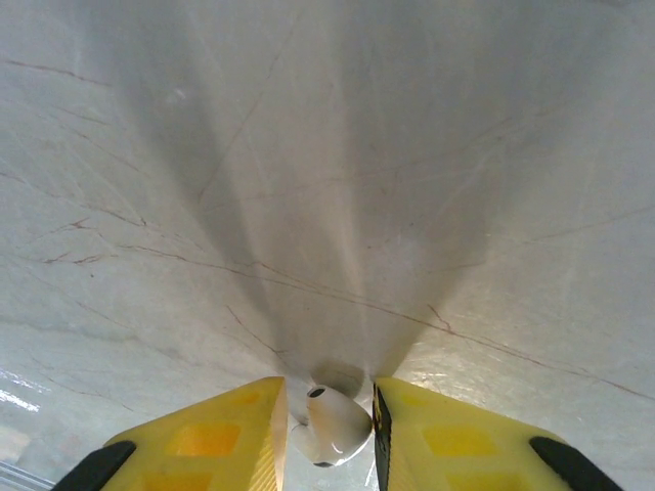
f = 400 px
Between the surface at column 73, row 116 and the surface at column 280, row 109, the distance is 36 millimeters.
The surface at column 262, row 431 has a depth from the camera of 66 millimeters.
Along the camera's viewing axis, the surface at column 194, row 32 is 51 millimeters out.
